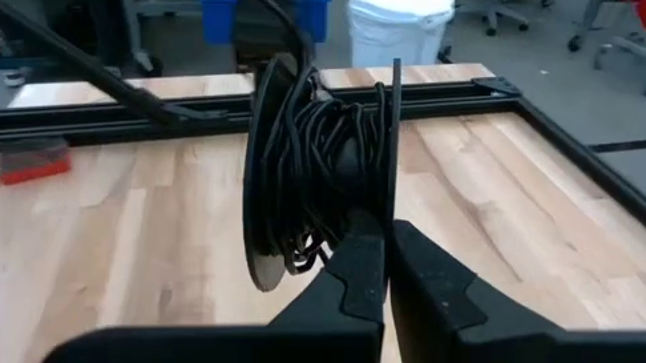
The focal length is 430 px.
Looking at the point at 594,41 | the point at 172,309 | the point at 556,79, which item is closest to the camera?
the point at 172,309

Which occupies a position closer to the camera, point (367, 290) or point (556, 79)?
point (367, 290)

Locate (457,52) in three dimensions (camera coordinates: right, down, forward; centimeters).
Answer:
(93.7, -89.4, 288.8)

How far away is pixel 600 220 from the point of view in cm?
45.5

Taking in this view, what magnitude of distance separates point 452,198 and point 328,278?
0.429 m

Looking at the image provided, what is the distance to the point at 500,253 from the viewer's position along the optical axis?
16.25 inches

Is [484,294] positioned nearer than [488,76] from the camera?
Yes

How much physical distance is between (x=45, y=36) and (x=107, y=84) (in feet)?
0.242

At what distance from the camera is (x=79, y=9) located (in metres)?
2.298

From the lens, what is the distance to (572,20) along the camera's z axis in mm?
3543

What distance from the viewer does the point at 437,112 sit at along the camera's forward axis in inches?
24.29

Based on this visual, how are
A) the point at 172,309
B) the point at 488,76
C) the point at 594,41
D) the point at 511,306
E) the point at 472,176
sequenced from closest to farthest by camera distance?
1. the point at 511,306
2. the point at 172,309
3. the point at 472,176
4. the point at 488,76
5. the point at 594,41

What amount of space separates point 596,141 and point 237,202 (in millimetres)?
2168

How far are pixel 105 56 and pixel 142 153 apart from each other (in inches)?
82.73

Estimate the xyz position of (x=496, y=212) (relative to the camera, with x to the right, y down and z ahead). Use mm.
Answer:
(189, 33, 460)

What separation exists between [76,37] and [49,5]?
231 millimetres

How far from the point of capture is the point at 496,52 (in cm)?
292.3

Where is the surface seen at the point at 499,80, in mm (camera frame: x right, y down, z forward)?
(288, -165, 679)

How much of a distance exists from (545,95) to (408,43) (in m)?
1.254

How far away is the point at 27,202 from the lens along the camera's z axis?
452 mm

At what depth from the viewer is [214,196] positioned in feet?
1.540

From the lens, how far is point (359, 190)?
11.8 cm

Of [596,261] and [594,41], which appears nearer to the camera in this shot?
[596,261]
